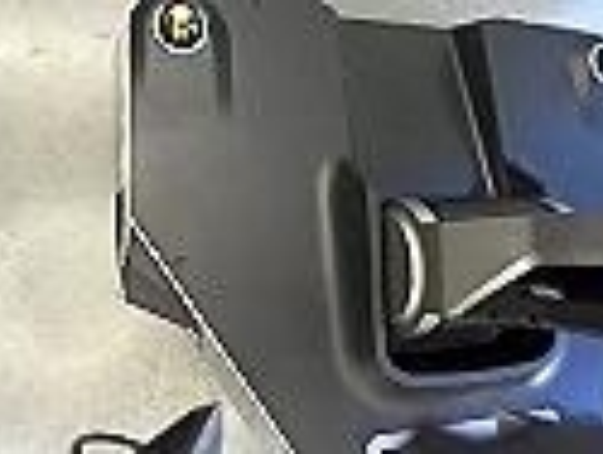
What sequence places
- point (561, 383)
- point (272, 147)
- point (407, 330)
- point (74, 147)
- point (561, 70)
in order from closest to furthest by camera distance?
point (407, 330)
point (272, 147)
point (561, 383)
point (561, 70)
point (74, 147)

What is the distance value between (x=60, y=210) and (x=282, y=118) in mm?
428

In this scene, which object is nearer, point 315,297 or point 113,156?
point 315,297

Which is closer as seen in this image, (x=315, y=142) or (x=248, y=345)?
(x=248, y=345)

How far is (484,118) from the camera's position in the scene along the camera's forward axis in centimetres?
55.3

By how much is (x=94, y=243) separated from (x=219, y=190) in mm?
365

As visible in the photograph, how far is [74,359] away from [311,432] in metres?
0.455

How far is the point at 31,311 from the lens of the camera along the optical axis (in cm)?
66.2

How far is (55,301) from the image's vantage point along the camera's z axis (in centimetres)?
66.9

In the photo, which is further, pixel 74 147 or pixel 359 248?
pixel 74 147

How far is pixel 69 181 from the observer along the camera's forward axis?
0.676m

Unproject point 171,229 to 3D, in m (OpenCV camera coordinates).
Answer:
(-0.123, 0.002, 0.407)

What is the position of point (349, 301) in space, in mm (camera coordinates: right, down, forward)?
(46, 72, 422)

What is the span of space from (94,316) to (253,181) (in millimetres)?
420

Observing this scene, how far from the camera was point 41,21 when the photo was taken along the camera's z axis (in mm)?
671

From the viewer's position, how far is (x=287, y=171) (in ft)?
1.448

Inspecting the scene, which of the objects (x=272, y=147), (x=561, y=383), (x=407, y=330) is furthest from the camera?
(x=561, y=383)

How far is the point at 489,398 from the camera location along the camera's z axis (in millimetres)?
462

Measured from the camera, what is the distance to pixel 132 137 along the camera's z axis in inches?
16.19

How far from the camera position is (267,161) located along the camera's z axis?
43.9cm

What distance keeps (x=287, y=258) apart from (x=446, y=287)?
14.9cm

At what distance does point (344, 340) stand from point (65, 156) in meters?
0.532

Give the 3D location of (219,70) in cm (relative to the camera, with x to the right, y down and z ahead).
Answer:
(-8.4, -16.0, 44.2)
